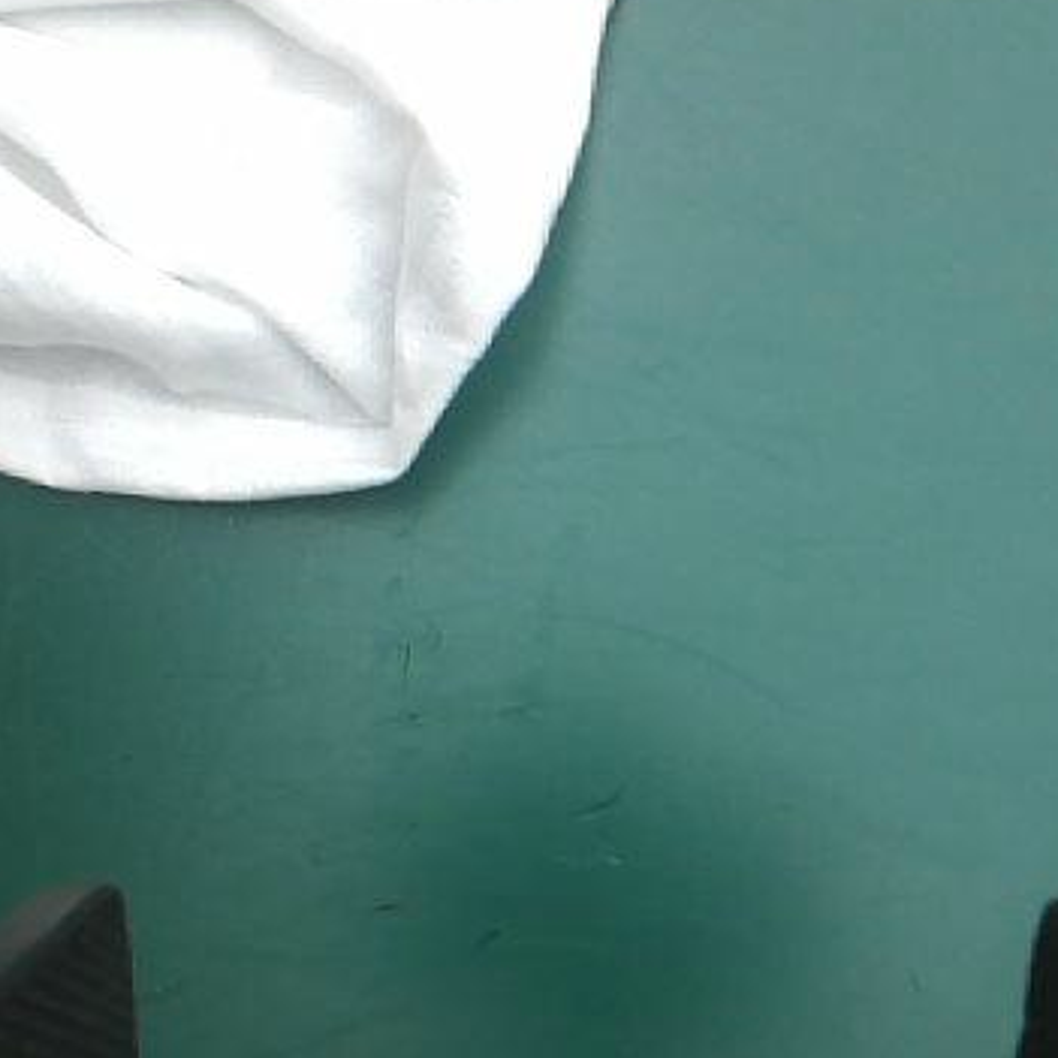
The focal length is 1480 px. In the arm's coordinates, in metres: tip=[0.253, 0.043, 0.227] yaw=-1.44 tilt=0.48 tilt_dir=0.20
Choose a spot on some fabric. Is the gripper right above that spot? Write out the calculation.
Fabric: pixel (116, 224)
Where the gripper would land: (596, 883)
Error right in the picture ≈ -0.089 m
Error up in the picture ≈ 0.119 m
Picture right, in the arm's axes = (cos(yaw), sin(yaw)) = (cos(-1.44), sin(-1.44)) = (0.130, -0.991)
Picture up, in the arm's axes = (-sin(yaw), cos(yaw)) = (0.991, 0.130)
Move = error right · picture right + error up · picture up = -0.089 · (0.130, -0.991) + 0.119 · (0.991, 0.130) = (0.106, 0.104) m
Target = tip + move = (0.253, 0.043) + (0.106, 0.104) = (0.359, 0.147) m
Distance to move = √(0.106² + 0.104²) = 0.148 m
Lined up (within 0.02 m)? 0.148 ≥ 0.02, so no
